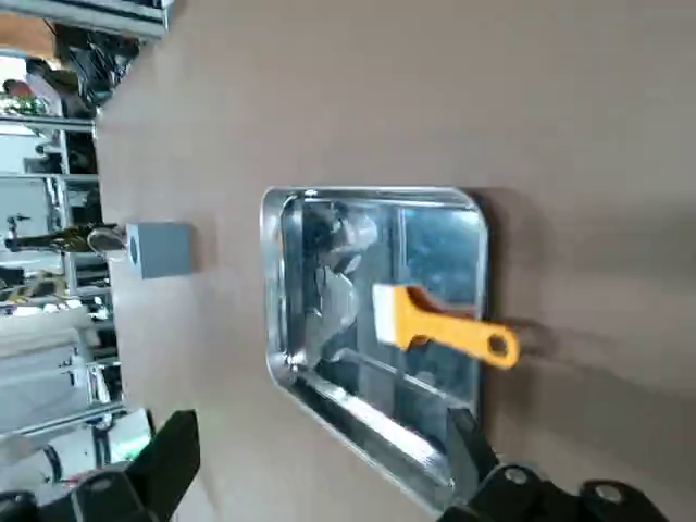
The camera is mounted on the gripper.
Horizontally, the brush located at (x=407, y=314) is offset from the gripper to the right.
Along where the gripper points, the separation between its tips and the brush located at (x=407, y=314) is 12.9cm.
